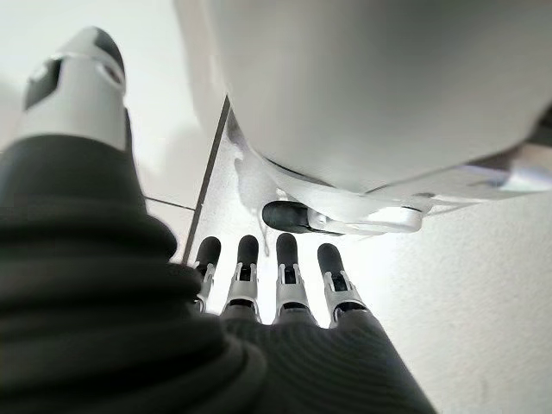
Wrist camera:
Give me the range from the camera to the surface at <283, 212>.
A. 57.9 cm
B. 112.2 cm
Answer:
A
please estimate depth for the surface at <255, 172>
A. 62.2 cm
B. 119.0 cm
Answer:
A
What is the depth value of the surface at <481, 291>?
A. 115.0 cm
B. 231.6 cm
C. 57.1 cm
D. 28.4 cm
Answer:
C
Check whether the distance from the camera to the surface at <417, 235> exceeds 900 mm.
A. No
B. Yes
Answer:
A
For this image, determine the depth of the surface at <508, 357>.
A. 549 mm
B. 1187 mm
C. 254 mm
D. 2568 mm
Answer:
A
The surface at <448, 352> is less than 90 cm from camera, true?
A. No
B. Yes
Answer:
B
